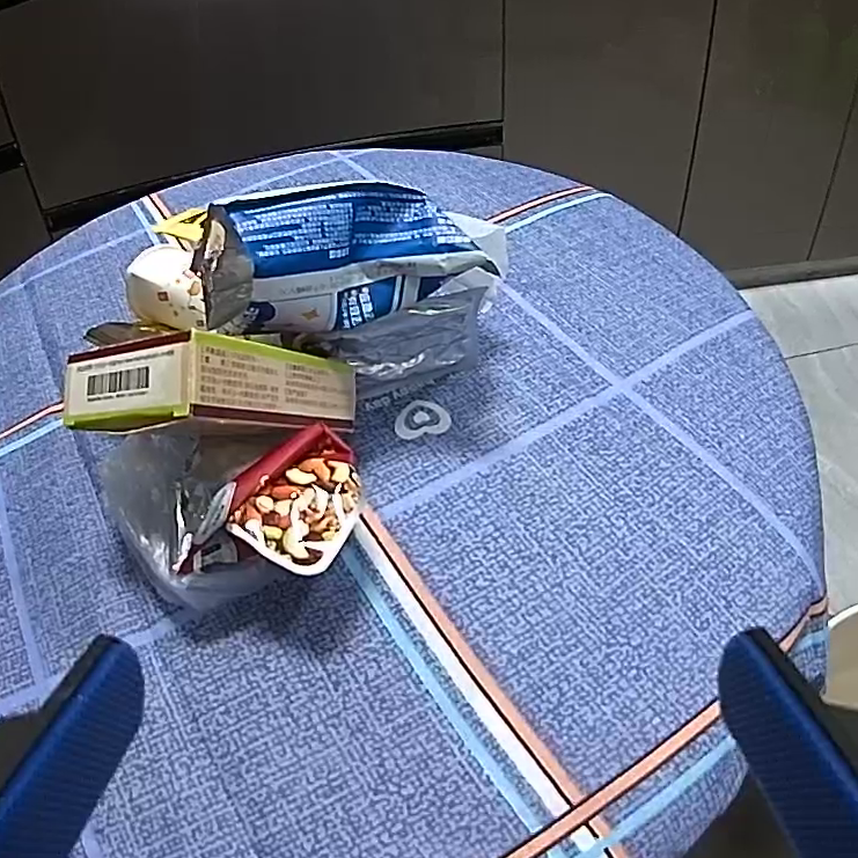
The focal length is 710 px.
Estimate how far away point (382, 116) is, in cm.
92.2
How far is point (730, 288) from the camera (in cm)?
42.1
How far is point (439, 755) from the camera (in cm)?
24.4
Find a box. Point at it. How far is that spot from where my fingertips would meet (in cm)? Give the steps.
Where the fingertips would meet: pixel (440, 633), depth ~ 12.9 cm
Box: pixel (171, 373), depth ~ 23.6 cm
Ahead = object depth - fingertip depth = 23.6 - 12.9 = 10.7 cm
Right of the fingertips ~ -9.2 cm
Down from the fingertips ~ -5.9 cm
Straight-line distance = sqrt(ahead**2 + right**2 + down**2) = sqrt(10.7**2 + (-9.2)**2 + (-5.9)**2) = 15.3 cm
